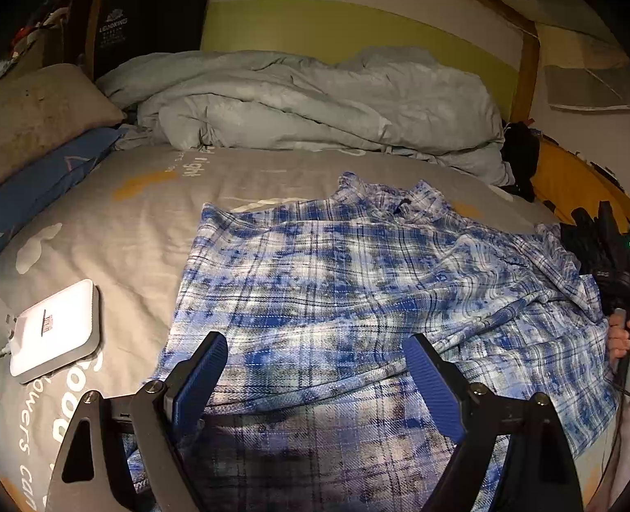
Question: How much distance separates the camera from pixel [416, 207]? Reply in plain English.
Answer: Measured from the camera, pixel [416, 207] is 0.383 m away.

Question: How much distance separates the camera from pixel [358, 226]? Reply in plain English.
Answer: In camera coordinates, pixel [358, 226] has a depth of 0.300 m.

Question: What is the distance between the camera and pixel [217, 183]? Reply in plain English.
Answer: The distance between the camera and pixel [217, 183] comes out to 0.394 m.

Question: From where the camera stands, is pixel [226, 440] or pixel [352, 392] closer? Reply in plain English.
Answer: In the comparison between pixel [226, 440] and pixel [352, 392], the closer to the camera is pixel [226, 440].

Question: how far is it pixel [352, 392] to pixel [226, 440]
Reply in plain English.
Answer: Between pixel [352, 392] and pixel [226, 440], the distance is 0.082 m.

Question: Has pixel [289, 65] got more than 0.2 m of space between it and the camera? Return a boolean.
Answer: True

